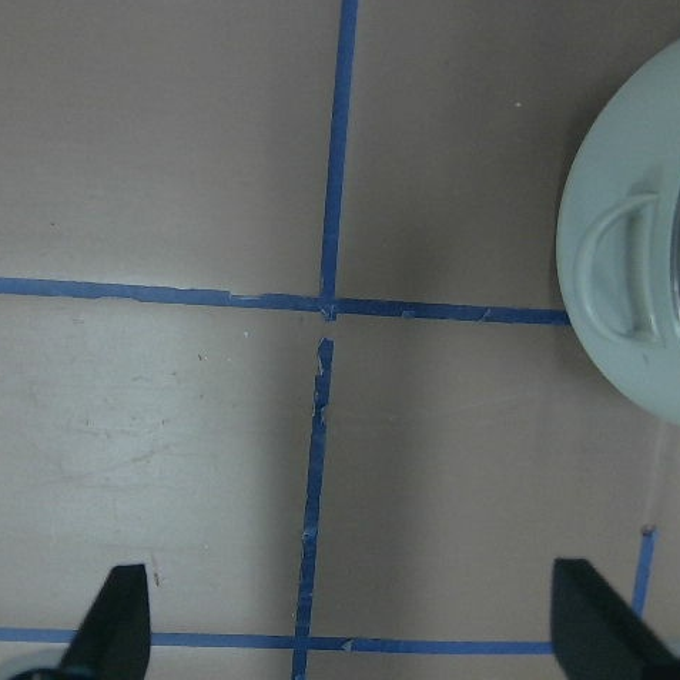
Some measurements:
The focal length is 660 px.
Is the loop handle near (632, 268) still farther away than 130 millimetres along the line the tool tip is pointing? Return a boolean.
True
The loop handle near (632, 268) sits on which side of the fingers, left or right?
Right
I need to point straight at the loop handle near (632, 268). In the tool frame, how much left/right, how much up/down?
Right 147 millimetres, up 74 millimetres
